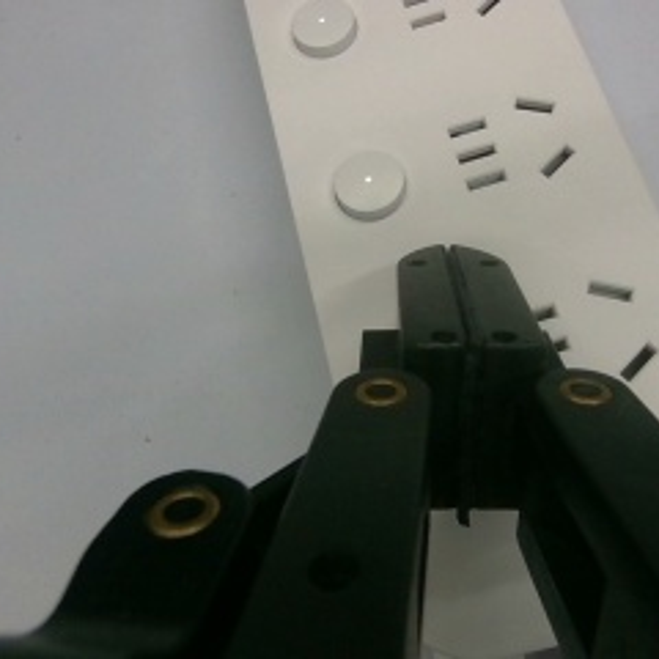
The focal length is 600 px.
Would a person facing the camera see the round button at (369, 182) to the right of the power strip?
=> yes
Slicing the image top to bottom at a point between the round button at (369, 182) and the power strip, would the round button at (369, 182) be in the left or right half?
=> left
